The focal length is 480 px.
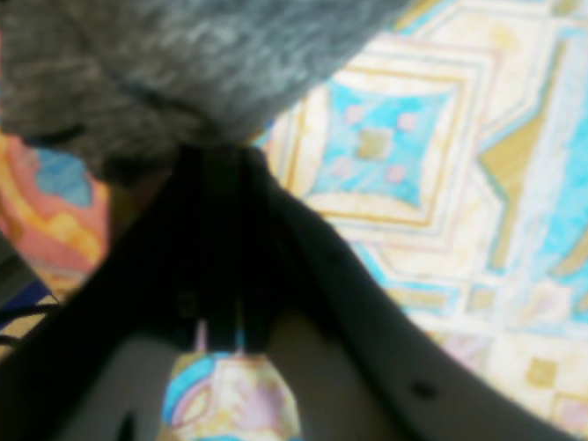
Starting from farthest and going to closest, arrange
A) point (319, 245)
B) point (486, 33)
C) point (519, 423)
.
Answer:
point (486, 33) > point (319, 245) > point (519, 423)

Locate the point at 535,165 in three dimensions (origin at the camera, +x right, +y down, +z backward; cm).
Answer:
(5.8, -1.3, -12.7)

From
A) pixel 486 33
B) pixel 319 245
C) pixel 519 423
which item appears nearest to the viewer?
pixel 519 423

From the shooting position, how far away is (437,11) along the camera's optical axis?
0.379 feet

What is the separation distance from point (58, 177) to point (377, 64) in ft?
0.267

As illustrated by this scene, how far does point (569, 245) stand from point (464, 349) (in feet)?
0.122

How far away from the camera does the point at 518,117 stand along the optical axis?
0.123 meters

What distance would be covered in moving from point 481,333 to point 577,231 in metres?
0.035

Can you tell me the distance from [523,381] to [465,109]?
7.6cm

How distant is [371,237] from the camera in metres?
0.126

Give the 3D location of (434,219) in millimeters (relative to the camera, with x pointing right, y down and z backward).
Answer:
(34, 0, -127)

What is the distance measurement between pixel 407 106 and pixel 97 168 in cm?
7.5

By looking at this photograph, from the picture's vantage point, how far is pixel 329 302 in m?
0.074

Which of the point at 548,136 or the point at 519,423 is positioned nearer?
the point at 519,423

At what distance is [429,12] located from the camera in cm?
11.5

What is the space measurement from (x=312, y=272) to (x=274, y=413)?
2.72 inches

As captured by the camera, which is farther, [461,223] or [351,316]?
[461,223]

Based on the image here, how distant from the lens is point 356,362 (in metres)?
0.065

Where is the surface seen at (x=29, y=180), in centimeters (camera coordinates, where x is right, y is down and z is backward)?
(-6.7, -1.0, -11.3)

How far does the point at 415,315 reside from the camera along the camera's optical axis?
0.133 meters

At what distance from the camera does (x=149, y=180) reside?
0.108 m

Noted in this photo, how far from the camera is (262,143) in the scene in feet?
0.383
